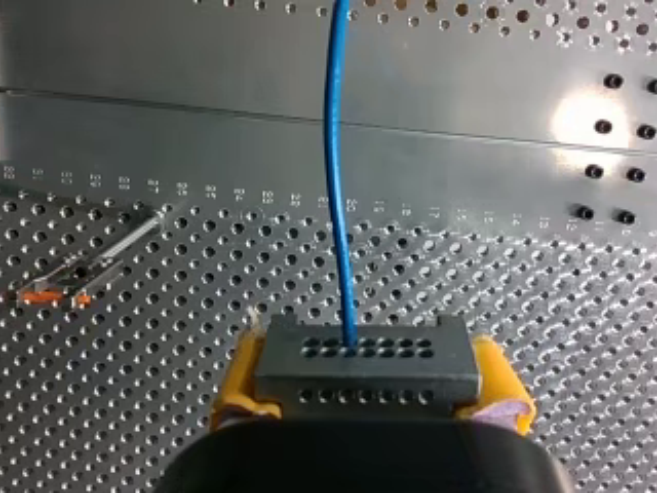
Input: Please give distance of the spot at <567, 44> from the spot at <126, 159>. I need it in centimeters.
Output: 30.8 centimeters
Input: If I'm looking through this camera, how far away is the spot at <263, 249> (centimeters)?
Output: 45.3 centimeters
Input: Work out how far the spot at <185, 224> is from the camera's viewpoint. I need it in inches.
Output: 17.9 inches
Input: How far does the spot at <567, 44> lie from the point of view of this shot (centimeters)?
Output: 40.6 centimeters
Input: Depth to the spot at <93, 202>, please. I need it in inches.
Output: 17.7 inches
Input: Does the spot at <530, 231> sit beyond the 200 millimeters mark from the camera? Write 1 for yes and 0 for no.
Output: 1
